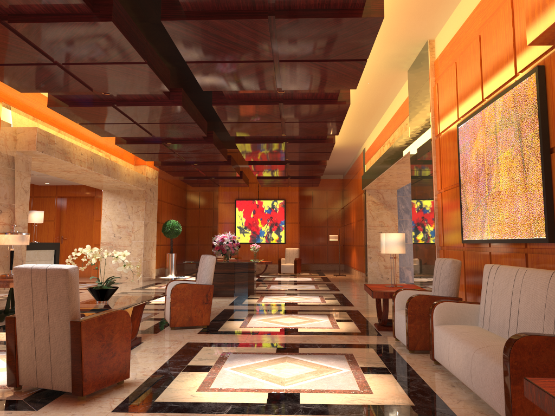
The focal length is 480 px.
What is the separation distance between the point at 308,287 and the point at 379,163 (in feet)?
12.0

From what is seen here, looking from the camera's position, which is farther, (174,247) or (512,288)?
(174,247)

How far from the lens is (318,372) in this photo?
420 cm

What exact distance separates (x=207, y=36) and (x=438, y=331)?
368 centimetres

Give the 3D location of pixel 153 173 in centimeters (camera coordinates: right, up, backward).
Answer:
(-397, 50, -1538)

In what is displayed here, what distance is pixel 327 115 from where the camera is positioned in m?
8.10

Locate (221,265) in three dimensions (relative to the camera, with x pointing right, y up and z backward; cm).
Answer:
(-120, -165, -1029)

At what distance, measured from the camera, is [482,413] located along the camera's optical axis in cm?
320

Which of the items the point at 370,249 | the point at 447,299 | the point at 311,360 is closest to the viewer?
the point at 311,360

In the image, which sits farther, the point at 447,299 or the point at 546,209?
the point at 447,299

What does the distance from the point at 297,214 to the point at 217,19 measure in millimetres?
14620

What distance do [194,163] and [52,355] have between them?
396 inches

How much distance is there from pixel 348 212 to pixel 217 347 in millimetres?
13800

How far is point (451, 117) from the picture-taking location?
6319mm

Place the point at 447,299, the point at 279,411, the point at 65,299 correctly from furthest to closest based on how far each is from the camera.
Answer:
the point at 447,299, the point at 65,299, the point at 279,411

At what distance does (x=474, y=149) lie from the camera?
535 centimetres

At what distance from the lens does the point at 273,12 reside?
465 cm

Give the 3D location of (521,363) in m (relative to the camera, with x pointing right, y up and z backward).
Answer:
(1.43, -1.03, -2.81)

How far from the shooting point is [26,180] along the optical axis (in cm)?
875

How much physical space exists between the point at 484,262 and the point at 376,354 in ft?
5.08

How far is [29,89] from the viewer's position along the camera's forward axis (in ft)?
22.3

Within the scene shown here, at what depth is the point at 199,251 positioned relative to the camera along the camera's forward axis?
832 inches

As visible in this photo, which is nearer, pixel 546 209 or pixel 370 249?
pixel 546 209
